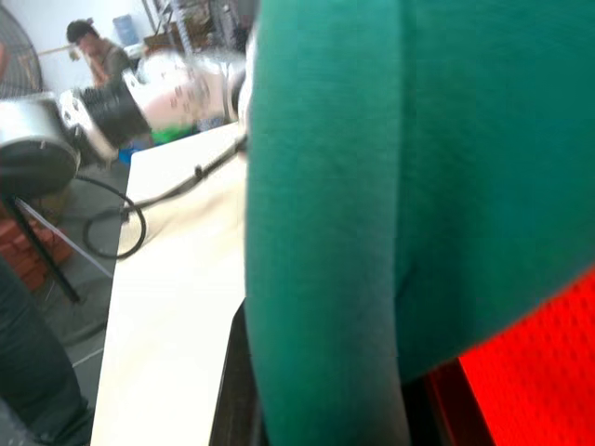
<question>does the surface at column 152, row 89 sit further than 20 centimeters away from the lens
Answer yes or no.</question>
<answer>Yes</answer>
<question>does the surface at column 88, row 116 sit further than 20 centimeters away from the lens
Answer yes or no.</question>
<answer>Yes</answer>
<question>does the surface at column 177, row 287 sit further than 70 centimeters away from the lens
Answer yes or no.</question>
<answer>No</answer>
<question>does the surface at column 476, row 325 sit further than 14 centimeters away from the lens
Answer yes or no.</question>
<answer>No</answer>
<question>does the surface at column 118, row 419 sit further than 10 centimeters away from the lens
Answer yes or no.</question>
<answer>Yes</answer>
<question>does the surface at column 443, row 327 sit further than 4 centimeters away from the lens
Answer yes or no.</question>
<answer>Yes</answer>
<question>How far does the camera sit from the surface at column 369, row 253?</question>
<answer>Approximately 4.8 centimeters</answer>
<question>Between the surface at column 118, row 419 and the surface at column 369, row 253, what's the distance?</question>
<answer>Approximately 27.8 centimeters</answer>
